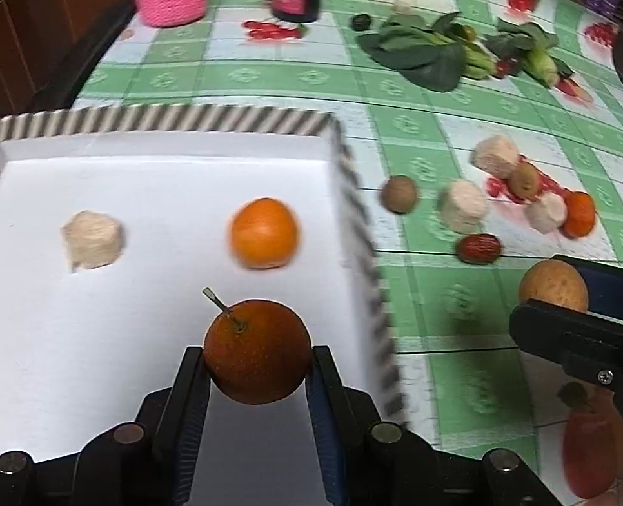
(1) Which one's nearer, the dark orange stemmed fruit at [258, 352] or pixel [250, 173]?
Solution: The dark orange stemmed fruit at [258, 352] is nearer.
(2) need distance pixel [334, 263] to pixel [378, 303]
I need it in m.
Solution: Approximately 0.04 m.
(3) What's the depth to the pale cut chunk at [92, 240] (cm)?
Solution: Around 17 cm.
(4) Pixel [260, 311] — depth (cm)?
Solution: Somewhere near 11 cm.
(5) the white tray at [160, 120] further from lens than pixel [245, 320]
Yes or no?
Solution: Yes.
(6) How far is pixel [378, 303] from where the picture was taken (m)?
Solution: About 0.17 m from the camera.
